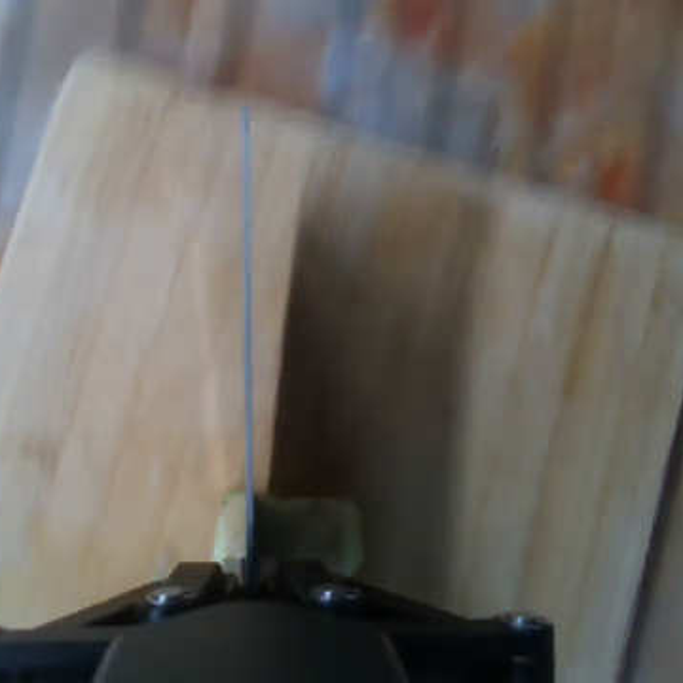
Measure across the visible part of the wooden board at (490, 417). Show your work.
Real span ≈ 13.3 cm
Opposite edges: (285, 370), (666, 458)
Span in the image = √((666 - 285)² + (458 - 370)²) = 391 px
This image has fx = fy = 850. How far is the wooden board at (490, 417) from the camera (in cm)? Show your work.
Distance from the camera = focal length × real span / span in the image = 850 × 13.3 / 391 = 28.9 cm
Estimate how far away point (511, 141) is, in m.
0.319
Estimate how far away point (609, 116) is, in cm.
32.2
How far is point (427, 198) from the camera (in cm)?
29.9
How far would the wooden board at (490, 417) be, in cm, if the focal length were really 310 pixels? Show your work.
Distance from the camera = focal length × real span / span in the image = 310 × 13.3 / 391 = 10.5 cm
